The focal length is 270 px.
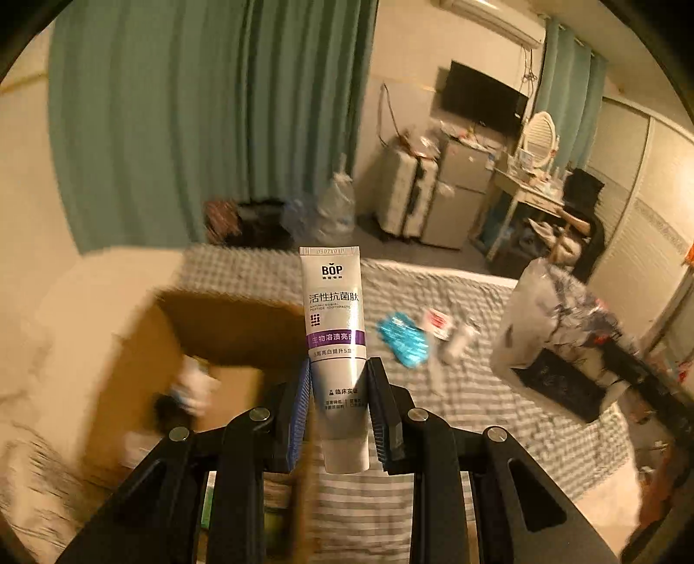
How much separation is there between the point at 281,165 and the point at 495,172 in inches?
68.27

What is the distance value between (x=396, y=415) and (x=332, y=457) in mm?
55

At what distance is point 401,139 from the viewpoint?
159.9 cm

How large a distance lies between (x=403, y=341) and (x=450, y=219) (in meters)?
1.605

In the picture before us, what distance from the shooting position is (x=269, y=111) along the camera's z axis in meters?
1.614

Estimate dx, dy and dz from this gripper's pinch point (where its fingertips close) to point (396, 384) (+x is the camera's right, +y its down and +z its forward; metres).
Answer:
(0.097, 0.107, 0.279)

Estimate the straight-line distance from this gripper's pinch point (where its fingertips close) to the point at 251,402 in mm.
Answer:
225

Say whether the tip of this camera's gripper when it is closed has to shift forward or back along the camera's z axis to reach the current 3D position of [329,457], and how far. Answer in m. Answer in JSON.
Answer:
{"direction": "back", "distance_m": 0.022}

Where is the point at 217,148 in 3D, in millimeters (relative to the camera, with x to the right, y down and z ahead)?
(-818, -1012, 1495)

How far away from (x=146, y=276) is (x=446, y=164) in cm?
171.3

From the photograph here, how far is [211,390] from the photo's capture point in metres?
0.315

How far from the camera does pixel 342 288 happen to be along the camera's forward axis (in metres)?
0.127

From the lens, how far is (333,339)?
11.6 cm

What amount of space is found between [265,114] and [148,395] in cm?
204.4

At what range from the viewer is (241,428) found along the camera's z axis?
2.67 inches

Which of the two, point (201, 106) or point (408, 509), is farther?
point (201, 106)

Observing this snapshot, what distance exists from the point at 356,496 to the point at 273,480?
0.124 metres

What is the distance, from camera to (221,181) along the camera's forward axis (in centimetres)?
169.3

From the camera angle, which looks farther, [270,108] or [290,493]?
[270,108]

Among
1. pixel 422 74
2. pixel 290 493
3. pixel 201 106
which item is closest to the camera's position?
pixel 290 493

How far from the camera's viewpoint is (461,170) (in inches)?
59.08

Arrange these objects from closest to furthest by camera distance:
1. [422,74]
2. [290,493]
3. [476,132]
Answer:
[290,493] < [422,74] < [476,132]

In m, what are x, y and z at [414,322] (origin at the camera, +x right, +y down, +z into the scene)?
(0.149, 0.049, 0.499)

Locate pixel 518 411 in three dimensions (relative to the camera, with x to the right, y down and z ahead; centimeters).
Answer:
(33.9, 21.4, 38.0)

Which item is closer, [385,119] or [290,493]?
[290,493]

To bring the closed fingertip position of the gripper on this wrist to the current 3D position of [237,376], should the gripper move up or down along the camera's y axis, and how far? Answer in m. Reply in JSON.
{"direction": "down", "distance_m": 0.074}

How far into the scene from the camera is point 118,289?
1.495 feet
